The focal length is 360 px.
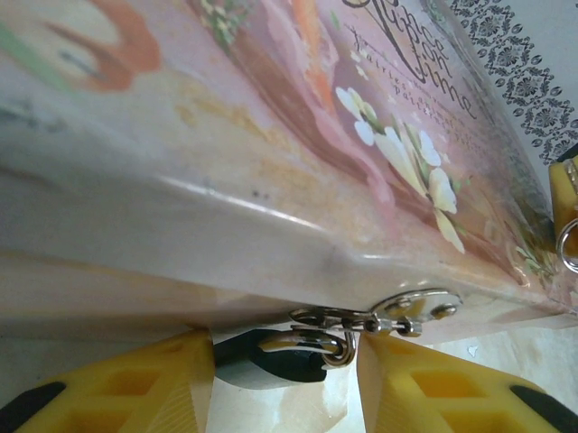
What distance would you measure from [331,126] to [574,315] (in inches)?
4.12

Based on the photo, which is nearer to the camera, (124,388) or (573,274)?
(124,388)

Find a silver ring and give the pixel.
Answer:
(568, 244)

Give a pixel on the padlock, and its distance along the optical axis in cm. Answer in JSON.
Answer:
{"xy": [266, 356], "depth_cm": 8.6}

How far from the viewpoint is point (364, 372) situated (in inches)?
3.45

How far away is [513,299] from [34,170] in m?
0.089

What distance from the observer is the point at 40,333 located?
8.1 centimetres

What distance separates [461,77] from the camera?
0.134 m

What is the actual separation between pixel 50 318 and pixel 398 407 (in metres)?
0.068

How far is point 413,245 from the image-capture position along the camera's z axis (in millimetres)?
55

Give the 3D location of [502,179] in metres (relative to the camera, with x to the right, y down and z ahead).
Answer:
(0.068, -0.012, 0.109)

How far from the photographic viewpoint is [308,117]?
0.050 meters

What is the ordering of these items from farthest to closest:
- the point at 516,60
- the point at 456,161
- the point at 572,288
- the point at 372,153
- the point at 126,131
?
the point at 516,60
the point at 572,288
the point at 456,161
the point at 372,153
the point at 126,131

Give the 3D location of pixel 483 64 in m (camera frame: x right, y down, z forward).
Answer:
(0.345, -0.267, 0.604)

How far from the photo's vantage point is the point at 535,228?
0.362 ft

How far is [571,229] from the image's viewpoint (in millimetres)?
99

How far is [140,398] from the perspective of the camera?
60 mm

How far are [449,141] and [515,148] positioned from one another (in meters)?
0.081

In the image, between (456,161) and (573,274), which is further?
(573,274)

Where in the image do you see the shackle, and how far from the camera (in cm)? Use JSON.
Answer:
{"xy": [339, 349], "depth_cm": 7.9}
